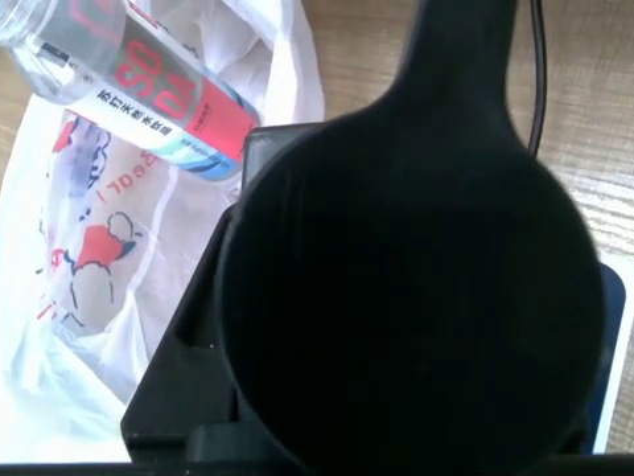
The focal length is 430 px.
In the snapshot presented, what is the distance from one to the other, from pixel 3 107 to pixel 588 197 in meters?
0.58

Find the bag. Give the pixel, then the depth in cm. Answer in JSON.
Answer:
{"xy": [86, 331], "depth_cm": 33.5}

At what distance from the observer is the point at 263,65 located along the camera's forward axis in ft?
1.05

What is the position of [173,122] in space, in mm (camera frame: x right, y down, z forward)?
(-70, -57, 203)

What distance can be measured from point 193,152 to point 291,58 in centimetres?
7.1

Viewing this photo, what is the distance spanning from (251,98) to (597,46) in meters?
0.21

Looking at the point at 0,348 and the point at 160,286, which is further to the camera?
the point at 160,286

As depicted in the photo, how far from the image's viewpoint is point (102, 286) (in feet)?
1.10

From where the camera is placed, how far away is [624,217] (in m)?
0.21

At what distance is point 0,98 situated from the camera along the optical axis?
480 mm

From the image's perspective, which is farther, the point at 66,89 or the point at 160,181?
the point at 160,181

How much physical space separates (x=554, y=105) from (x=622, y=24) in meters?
0.05

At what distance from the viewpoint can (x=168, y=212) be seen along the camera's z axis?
32.7cm

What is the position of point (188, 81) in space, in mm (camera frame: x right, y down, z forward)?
(-62, -75, 200)

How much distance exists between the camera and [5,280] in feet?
0.66

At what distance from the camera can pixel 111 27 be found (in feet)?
0.52

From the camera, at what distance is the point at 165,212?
1.078 ft
